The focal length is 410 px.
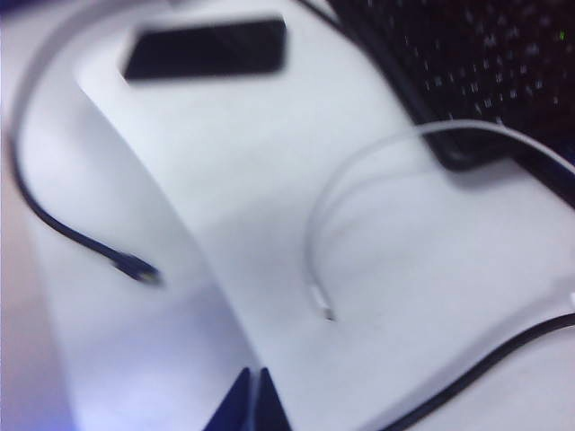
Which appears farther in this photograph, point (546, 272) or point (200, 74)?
point (200, 74)

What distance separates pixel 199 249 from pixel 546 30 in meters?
0.33

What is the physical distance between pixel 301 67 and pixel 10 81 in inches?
13.63

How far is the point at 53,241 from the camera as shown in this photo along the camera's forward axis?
0.38m

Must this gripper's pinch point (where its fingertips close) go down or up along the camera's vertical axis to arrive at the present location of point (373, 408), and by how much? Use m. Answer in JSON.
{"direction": "down", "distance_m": 0.075}

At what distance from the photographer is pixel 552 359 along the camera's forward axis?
240 mm

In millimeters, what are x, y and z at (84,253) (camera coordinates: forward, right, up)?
(366, -186, -35)

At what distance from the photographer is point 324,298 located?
276 millimetres

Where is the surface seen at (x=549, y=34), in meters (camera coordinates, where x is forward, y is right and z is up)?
(0.332, 0.209, 0.146)

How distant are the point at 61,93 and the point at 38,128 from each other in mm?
50

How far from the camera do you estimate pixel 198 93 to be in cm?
40.9

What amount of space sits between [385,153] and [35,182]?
0.34 meters

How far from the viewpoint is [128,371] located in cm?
31.0

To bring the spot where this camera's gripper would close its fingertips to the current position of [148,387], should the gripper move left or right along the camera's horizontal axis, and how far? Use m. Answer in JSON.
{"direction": "left", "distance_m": 0.097}

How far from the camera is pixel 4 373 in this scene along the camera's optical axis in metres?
0.32

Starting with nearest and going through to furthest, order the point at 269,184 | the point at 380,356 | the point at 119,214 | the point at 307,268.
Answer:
the point at 380,356 → the point at 307,268 → the point at 269,184 → the point at 119,214

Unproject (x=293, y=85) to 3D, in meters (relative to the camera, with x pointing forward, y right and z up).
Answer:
(0.400, 0.001, 0.126)

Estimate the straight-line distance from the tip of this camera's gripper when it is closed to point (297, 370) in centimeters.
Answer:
16.9

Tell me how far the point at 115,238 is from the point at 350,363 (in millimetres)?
238

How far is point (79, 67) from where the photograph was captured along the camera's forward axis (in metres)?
0.46

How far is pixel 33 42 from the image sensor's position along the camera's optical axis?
1.696 ft

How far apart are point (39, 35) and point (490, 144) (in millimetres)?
552

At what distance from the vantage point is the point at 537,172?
30.1cm

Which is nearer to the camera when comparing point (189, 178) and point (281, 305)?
point (281, 305)

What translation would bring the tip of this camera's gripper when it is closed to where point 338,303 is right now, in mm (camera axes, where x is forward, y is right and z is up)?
(177, 39, -23)

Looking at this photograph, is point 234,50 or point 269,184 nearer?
point 269,184

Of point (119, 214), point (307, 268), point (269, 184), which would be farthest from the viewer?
point (119, 214)
